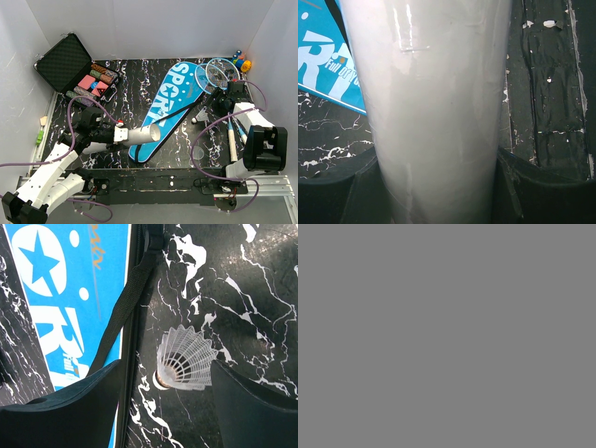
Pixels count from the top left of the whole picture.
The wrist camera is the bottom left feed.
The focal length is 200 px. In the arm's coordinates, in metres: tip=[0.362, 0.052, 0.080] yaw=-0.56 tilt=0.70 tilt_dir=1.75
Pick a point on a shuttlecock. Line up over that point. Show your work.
Shuttlecock: pixel (186, 359)
Going straight down, the gripper lands at: (201, 336)
Gap right in the picture ≈ -0.014 m
Gap up in the picture ≈ -0.029 m
Picture right, in the arm's axes = (cos(yaw), sin(yaw)) = (cos(-0.56), sin(-0.56)) = (0.847, -0.531)
Picture up, in the arm's axes = (-sin(yaw), cos(yaw)) = (0.531, 0.847)
Move = gap right × picture right + gap up × picture up = -0.014 × (0.847, -0.531) + (-0.029) × (0.531, 0.847) = (-0.027, -0.017) m
Target = tip + move = (0.362, 0.052) + (-0.027, -0.017) = (0.335, 0.035) m
Distance to move = √((-0.027)² + (-0.017)²) = 0.032 m
Already lined up (within 0.02 m)? 0.032 ≥ 0.02, so no
